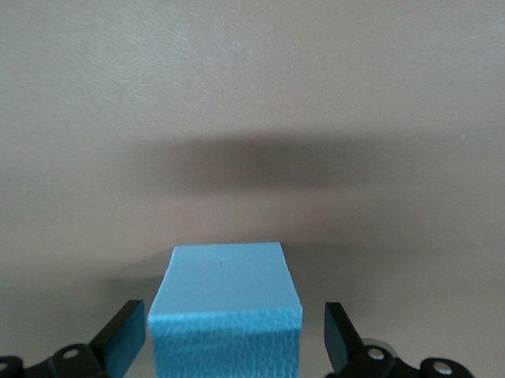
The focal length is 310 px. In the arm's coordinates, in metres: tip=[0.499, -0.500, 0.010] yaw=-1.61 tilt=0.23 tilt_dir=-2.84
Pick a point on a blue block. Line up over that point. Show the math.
Blue block: pixel (225, 316)
Where the gripper would land: (235, 307)
Gap right in the image ≈ -0.004 m
Gap up in the image ≈ 0.028 m (measured parallel to the ground, though from here the point appears below the landing spot)
Image right, in the arm's axes = (cos(yaw), sin(yaw)) = (cos(-1.61), sin(-1.61)) = (-0.039, -0.999)
Image up, in the arm's axes = (-sin(yaw), cos(yaw)) = (0.999, -0.039)
Move = gap right × image right + gap up × image up = -0.004 × (-0.039, -0.999) + 0.028 × (0.999, -0.039) = (0.028, 0.003) m
New position = tip + move = (0.499, -0.500) + (0.028, 0.003) = (0.527, -0.497) m
Distance to move = √(0.028² + 0.003²) = 0.028 m
Lined up before moving (within 0.02 m)? 0.028 ≥ 0.02, so no
